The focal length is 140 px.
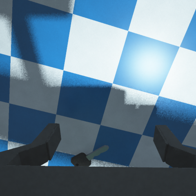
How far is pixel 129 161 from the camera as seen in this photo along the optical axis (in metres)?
0.180

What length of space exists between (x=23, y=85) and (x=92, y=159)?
11.8cm

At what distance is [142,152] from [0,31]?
194 millimetres

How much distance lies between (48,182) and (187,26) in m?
0.152

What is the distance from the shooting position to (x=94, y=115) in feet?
0.522

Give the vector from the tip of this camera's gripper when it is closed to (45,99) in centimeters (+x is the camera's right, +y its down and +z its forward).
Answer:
(-6.4, -3.1, 2.1)

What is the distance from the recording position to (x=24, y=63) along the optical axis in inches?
5.68

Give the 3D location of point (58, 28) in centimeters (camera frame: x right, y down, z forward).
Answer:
(-3.5, -6.2, 13.1)

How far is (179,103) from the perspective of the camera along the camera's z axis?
0.486 feet

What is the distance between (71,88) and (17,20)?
7.5 cm

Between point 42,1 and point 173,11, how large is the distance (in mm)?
111

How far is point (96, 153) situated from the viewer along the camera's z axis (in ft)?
0.571

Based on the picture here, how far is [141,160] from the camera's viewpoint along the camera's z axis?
17.8 cm

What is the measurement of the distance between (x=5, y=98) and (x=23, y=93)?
2.1 cm

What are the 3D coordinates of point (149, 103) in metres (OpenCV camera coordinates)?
(0.055, 0.006, 0.150)

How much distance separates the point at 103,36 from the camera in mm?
130

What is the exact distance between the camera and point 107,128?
0.540 ft

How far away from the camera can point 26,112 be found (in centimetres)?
16.3

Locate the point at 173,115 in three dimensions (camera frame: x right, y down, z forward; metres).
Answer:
(0.083, 0.019, 0.153)
